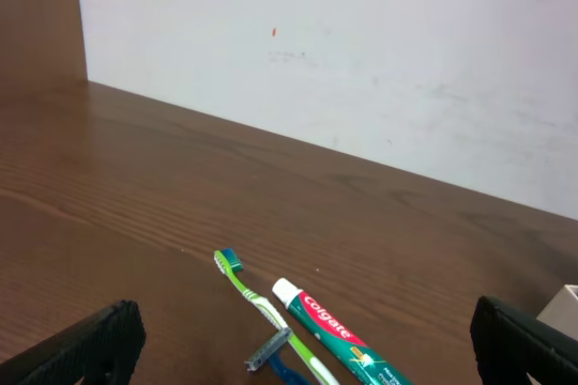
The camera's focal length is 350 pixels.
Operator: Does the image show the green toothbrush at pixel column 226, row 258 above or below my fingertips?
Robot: The green toothbrush at pixel column 226, row 258 appears above the fingertips in the image.
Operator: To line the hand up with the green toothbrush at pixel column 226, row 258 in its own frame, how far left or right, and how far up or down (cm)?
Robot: The sideways and vertical offset from the gripper's axis to the green toothbrush at pixel column 226, row 258 is 6.9 centimeters to the left and 12.9 centimeters down.
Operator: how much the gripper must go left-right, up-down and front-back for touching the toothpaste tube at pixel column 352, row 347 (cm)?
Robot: 4.1 centimeters to the right, 15.2 centimeters down and 11.7 centimeters forward to get there.
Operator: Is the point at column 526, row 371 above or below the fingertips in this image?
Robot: In the image, the point at column 526, row 371 is below the fingertips.
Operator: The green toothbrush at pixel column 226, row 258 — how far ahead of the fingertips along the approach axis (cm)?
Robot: The green toothbrush at pixel column 226, row 258: 19.8 centimeters.
